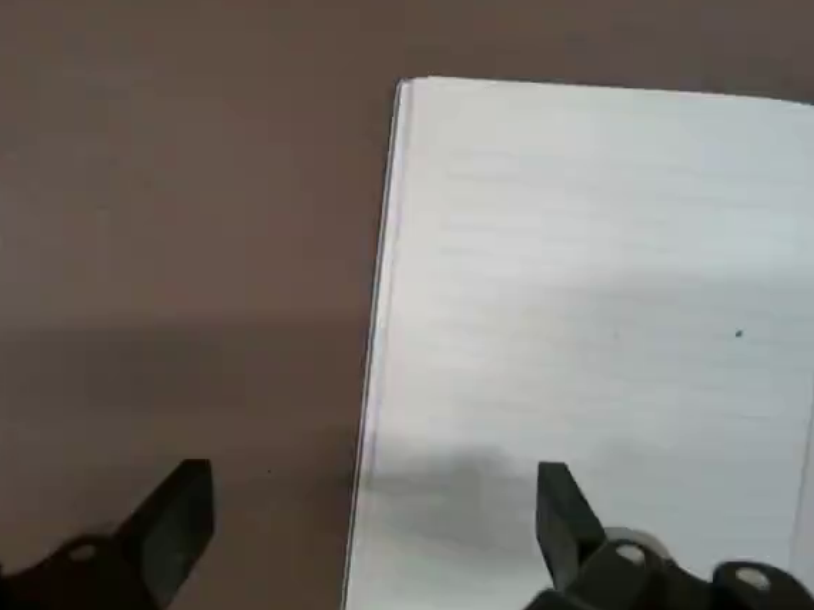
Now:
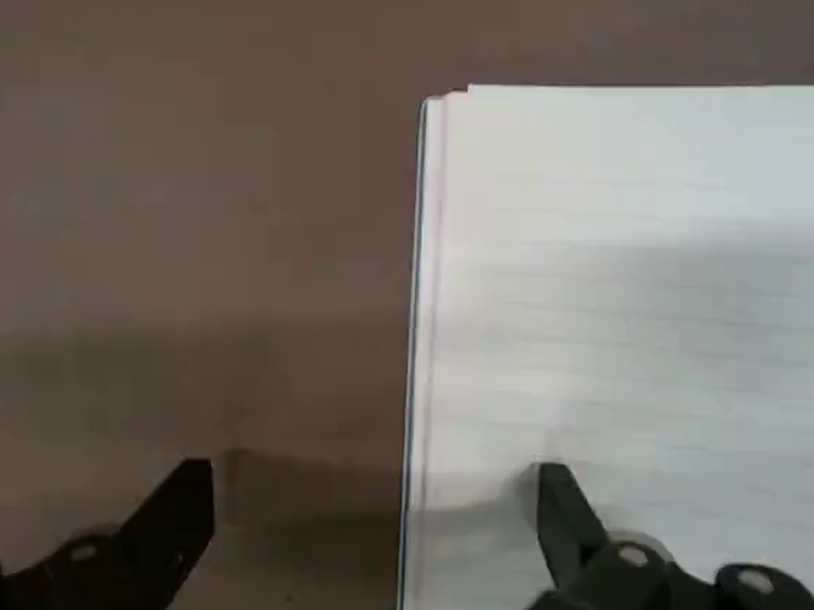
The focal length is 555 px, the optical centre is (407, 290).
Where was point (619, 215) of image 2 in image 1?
[541, 182]
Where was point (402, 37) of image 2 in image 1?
[384, 33]
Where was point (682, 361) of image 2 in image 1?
[582, 298]
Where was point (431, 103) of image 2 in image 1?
[404, 85]
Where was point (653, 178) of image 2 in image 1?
[569, 155]
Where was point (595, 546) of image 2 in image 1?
on the gripper
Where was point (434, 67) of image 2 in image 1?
[407, 58]
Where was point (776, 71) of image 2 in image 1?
[671, 79]
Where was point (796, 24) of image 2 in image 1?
[688, 43]
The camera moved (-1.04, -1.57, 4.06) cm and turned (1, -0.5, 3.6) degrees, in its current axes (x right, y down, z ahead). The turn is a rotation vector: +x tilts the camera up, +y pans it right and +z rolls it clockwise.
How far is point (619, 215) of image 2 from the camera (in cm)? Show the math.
In image 1: (541, 182)
Lens distortion: small
Without the rotation = (541, 182) rotated by (-1, 0.5, -3.6) degrees = (539, 183)
Parallax in x = 539 − 619 = -80 px
Pixels from centre = 539 − 407 = 132 px
Depth = (focal length × move right − pixels from centre × move ahead) / parallax = (555 × (-1.04) − 132 × 4.06) / (-80) = (-577.2 − 535.92) / (-80) = -1113.12 / (-80) = 13.9 cm
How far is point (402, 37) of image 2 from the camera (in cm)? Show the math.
In image 1: (384, 33)
Lens distortion: small
Without the rotation = (384, 33) rotated by (-1, 0.5, -3.6) degrees = (373, 47)
Parallax in x = 373 − 402 = -29 px
Pixels from centre = 373 − 407 = -34 px
Depth = (focal length × move right − pixels from centre × move ahead) / parallax = (555 × (-1.04) − (-34) × 4.06) / (-29) = (-577.2 − (-138.04)) / (-29) = -439.16 / (-29) = 15.1 cm
